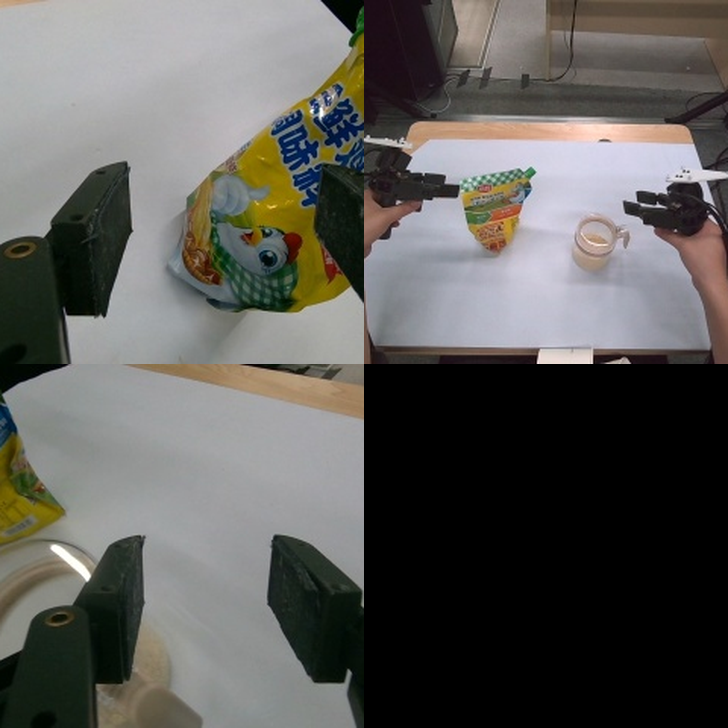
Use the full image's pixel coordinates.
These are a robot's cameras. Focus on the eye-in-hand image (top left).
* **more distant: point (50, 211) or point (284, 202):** Point (50, 211).
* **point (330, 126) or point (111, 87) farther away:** Point (111, 87).
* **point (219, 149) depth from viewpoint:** 31.8 centimetres.
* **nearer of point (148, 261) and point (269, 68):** Point (148, 261).
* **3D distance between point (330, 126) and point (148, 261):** 15.2 centimetres.
